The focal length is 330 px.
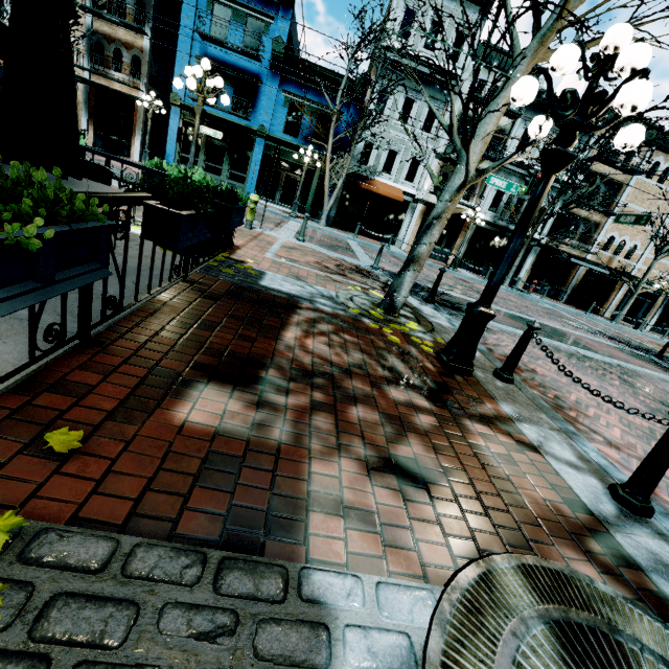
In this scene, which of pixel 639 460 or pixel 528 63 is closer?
pixel 639 460

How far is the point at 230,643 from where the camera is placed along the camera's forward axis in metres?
1.14

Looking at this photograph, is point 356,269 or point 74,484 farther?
point 356,269

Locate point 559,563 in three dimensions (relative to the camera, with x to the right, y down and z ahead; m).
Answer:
(1.28, 1.30, 1.90)

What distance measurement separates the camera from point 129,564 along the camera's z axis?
1.26m

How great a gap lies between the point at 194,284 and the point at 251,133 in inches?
780

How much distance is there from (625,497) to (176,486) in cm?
329

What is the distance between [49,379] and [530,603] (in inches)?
114

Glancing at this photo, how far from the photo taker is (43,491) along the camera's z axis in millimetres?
1424

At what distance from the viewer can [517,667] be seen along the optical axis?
1344mm

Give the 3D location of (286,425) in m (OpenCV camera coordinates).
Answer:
(-0.33, 0.63, 2.31)

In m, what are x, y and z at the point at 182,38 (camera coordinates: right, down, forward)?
(-8.32, -16.21, 18.30)

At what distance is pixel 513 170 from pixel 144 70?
22878mm

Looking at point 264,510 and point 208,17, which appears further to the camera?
point 208,17

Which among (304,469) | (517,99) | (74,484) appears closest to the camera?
(74,484)

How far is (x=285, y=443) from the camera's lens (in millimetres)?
2152

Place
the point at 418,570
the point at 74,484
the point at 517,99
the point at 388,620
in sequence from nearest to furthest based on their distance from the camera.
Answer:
the point at 388,620, the point at 74,484, the point at 418,570, the point at 517,99

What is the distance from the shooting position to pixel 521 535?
2.06m

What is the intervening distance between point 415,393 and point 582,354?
800cm

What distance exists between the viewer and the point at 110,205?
7.40 ft

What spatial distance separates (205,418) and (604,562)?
8.69 feet

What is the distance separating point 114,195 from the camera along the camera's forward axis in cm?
228

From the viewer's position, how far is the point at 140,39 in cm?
1853
